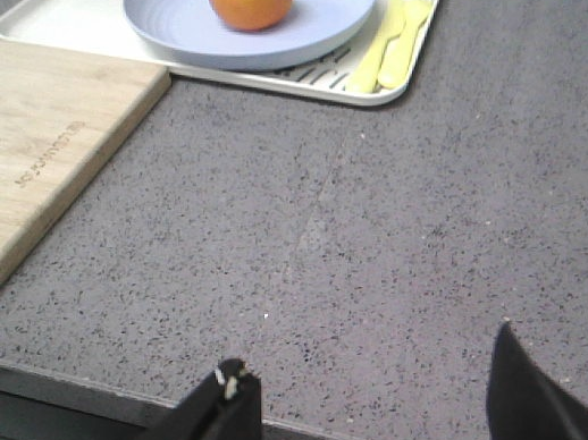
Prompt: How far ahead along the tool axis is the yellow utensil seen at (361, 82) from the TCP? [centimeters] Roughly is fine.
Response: ~37 cm

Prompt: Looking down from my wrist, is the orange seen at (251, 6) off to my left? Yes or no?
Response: Yes

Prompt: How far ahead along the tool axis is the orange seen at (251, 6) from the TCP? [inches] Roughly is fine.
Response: ~16 in

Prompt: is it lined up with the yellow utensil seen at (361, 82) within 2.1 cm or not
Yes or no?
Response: No

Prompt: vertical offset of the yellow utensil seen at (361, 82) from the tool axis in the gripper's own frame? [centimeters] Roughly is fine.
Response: 3 cm up

